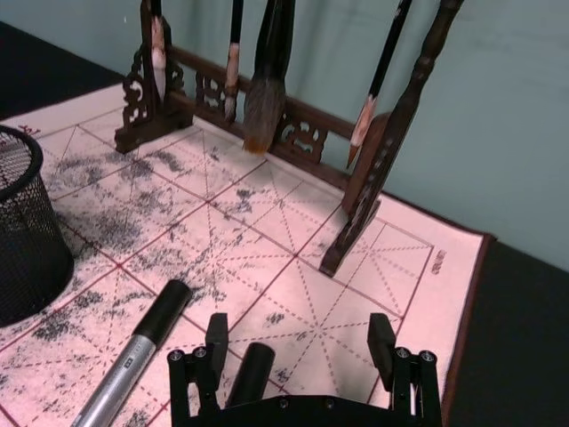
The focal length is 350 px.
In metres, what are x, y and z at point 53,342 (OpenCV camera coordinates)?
(-0.143, 0.080, 0.217)

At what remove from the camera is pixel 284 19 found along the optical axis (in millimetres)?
235

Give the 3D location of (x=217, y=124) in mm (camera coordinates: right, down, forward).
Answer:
(-63, -87, 340)

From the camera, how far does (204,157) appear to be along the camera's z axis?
1.272 feet

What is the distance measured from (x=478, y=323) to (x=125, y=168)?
0.35 meters

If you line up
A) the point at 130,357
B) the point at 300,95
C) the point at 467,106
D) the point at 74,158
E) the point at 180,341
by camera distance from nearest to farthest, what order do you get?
the point at 130,357 < the point at 180,341 < the point at 467,106 < the point at 74,158 < the point at 300,95

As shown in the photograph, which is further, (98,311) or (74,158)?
(74,158)

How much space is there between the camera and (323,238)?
322mm

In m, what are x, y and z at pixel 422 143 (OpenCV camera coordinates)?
(0.145, -0.072, 0.360)

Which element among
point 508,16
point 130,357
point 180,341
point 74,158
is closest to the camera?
point 130,357

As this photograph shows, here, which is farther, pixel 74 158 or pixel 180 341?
pixel 74 158

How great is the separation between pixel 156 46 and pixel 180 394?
0.30 metres

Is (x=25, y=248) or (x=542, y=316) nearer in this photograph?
(x=25, y=248)

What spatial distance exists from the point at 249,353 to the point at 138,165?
0.777ft

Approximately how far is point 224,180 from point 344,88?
160mm

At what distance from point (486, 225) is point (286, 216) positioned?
21.6cm

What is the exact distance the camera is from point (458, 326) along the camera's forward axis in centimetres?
27.2

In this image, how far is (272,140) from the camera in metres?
0.30

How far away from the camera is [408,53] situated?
32.6 centimetres

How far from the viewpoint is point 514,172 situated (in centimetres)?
33.3

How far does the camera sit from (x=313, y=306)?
0.27 m

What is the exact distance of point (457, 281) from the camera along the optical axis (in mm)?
308

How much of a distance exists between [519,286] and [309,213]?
203 millimetres
